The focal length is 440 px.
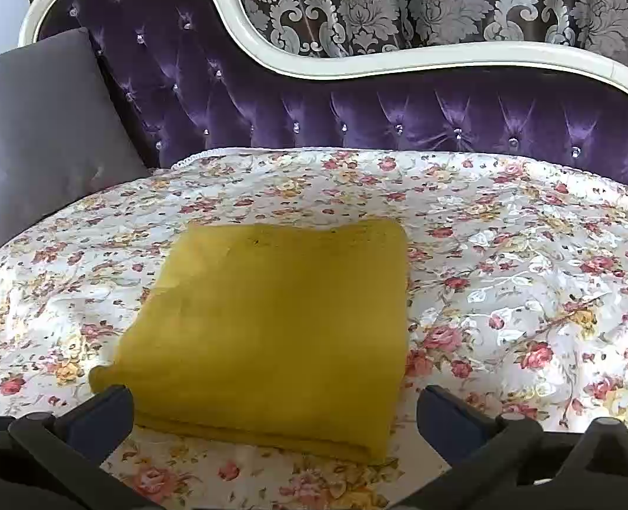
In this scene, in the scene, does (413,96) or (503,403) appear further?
(413,96)

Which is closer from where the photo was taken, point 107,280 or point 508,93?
point 107,280

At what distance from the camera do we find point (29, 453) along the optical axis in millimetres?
63

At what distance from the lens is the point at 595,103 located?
0.514 meters

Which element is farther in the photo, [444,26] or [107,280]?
[444,26]

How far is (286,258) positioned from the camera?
0.360 m

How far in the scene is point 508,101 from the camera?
57.6 centimetres

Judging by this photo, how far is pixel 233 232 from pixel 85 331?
162 millimetres

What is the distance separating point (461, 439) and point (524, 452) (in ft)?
0.094

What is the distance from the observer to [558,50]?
53.2 centimetres

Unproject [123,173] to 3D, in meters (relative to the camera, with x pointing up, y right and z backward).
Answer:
(0.152, -0.337, -0.725)

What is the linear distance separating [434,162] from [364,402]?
45.0 centimetres

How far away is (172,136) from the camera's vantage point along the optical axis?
84.5 centimetres

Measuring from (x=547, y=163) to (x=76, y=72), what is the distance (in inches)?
31.21

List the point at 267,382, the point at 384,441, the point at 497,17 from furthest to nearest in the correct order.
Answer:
the point at 497,17, the point at 267,382, the point at 384,441

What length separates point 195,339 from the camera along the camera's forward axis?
0.933 feet

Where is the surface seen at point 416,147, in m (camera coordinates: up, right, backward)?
(0.170, 0.162, -0.670)

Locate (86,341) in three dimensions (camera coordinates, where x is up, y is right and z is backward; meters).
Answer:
(-0.071, -0.190, -0.329)

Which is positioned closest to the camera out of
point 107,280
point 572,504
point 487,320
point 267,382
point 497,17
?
point 572,504

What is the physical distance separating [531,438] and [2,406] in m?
0.349

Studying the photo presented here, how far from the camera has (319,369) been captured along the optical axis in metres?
0.256

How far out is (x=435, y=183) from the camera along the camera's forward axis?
56.7 cm

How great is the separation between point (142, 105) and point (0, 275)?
465mm
